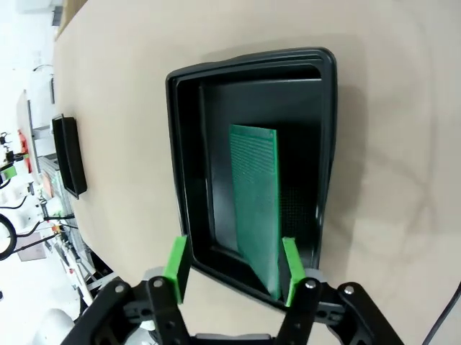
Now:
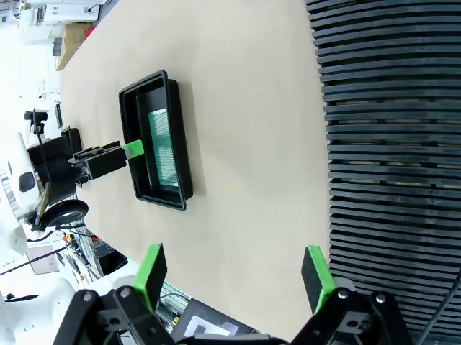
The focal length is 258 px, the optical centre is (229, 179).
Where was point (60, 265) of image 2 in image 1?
[47, 252]
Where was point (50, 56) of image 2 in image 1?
[48, 26]
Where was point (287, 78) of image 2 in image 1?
out of view
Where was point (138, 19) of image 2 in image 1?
out of view
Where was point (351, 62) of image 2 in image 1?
out of view
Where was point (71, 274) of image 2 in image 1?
[59, 263]
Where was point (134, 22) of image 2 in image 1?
out of view
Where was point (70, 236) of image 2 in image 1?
[60, 227]
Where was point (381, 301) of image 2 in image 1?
on the gripper
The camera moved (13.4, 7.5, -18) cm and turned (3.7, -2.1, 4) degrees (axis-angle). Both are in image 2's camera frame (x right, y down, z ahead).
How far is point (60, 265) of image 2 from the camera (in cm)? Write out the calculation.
Match in image 1: (47, 252)
Lens distortion: too large to triangulate
Depth by eye ≈ 247.2 cm
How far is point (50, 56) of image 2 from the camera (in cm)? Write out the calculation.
Match in image 1: (48, 26)
Lens distortion: too large to triangulate
Depth by eye ≈ 248.0 cm
